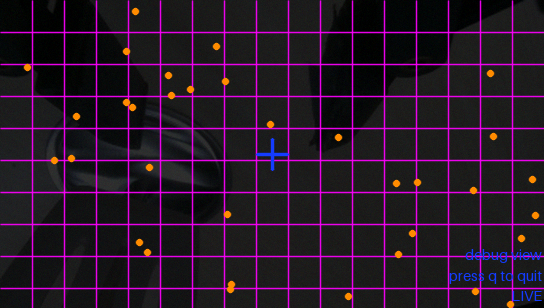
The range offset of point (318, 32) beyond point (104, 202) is 6.7cm.
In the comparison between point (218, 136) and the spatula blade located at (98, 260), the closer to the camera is the spatula blade located at (98, 260).
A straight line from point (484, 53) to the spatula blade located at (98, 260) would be 25.5cm long.
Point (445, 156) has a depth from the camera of 27.4cm.
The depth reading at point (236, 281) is 38.1cm.
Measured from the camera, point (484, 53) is 22.0cm away.
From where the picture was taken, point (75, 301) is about 11.9cm away.
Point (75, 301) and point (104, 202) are 4.0cm apart.
